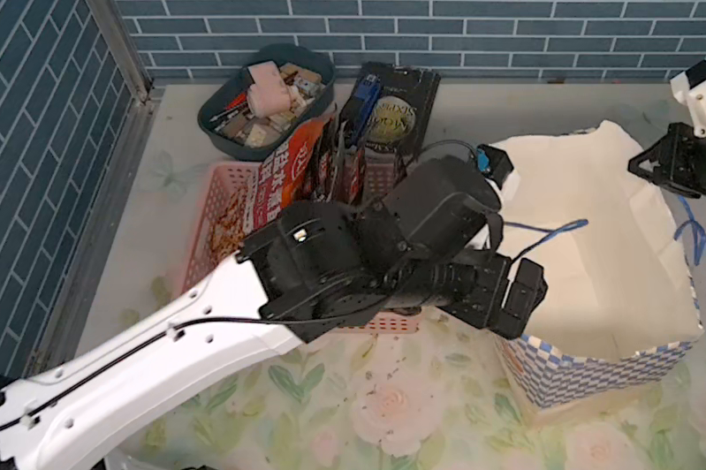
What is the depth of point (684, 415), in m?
0.85
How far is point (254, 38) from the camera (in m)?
1.21
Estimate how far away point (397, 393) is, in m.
0.87
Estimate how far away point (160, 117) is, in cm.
118.4
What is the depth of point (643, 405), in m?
0.86
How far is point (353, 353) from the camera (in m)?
0.90
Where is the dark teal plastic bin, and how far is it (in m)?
(233, 118), 1.143 m
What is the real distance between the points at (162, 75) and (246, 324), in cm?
99.3
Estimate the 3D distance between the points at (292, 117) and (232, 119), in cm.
10.3
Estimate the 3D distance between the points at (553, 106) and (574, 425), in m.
0.57
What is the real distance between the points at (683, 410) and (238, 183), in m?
0.72
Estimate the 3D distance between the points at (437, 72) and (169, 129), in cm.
50.4
